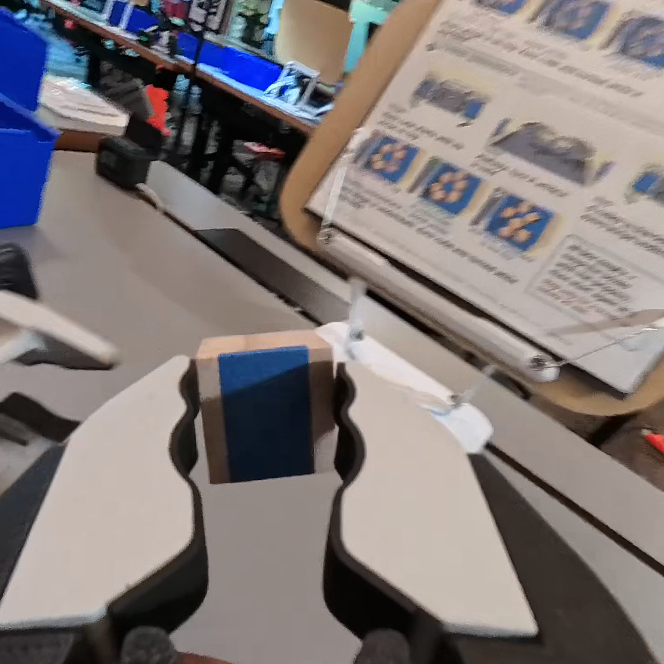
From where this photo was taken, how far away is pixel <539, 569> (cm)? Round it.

It's about 7 cm away.

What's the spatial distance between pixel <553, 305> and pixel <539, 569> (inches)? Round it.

approx 13 in

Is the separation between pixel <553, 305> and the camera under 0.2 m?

no

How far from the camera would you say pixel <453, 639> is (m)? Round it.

About 0.06 m.

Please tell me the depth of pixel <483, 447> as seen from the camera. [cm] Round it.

Roughly 51 cm.

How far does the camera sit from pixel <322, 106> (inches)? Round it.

The camera is 89 in from pixel <322, 106>.

